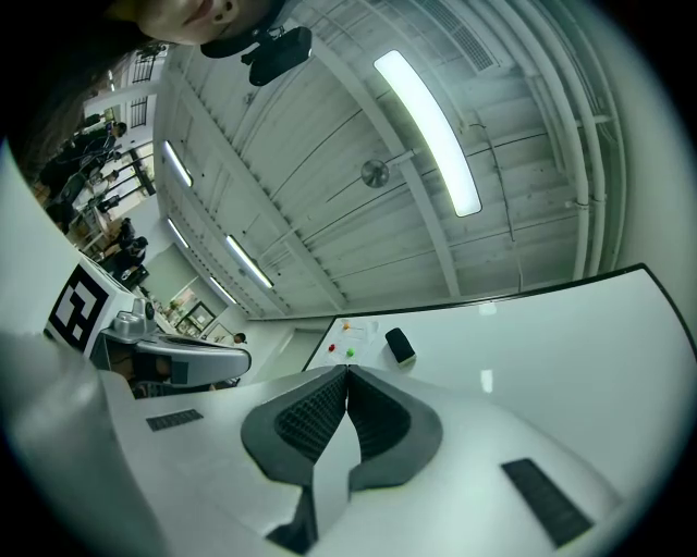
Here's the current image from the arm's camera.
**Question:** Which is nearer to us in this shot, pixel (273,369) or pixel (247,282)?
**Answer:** pixel (273,369)

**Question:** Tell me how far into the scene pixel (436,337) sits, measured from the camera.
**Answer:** ~0.42m

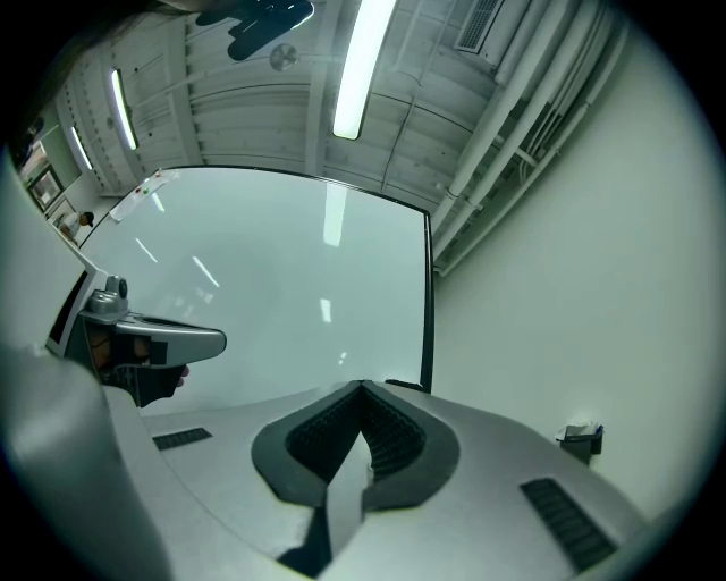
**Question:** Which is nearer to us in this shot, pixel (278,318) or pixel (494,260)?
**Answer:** pixel (278,318)

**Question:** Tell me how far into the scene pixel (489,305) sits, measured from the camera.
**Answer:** ~1.12m

